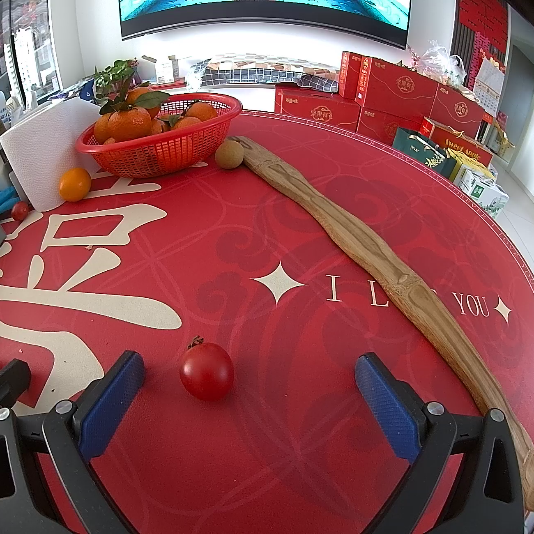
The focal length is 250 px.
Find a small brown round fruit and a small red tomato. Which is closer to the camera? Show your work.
Small brown round fruit: pixel (229, 156), depth ≈ 19.8 cm
Small red tomato: pixel (206, 371), depth ≈ 9.2 cm
Comparison: 9.2 < 19.8
Answer: small red tomato
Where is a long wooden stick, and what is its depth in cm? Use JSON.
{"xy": [361, 243], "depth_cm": 14.7}
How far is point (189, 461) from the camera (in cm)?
8.5
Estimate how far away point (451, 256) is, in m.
0.155
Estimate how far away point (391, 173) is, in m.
0.224
